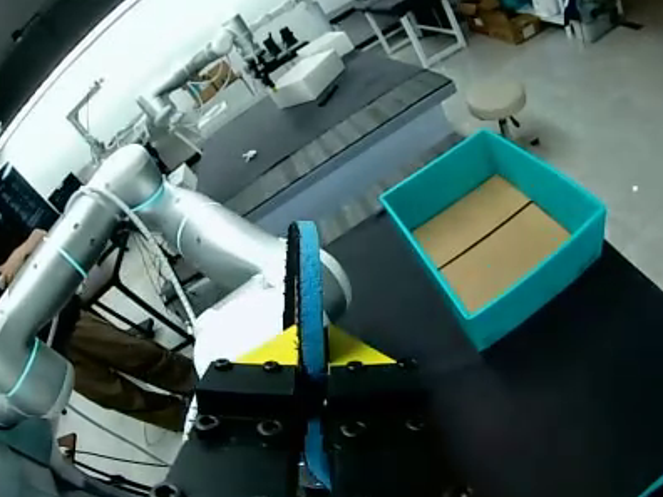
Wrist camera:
Q: Check: the teal box at (491, 230) nearer than 50 in to camera? (Y/N)
A: Y.
Q: How far is pixel (586, 300) from where the picture was taken in inches? Number only.
A: 20
Q: Tell me how far into the scene pixel (516, 94) sits, measured from the camera. I need it in inches. Number only.
A: 57
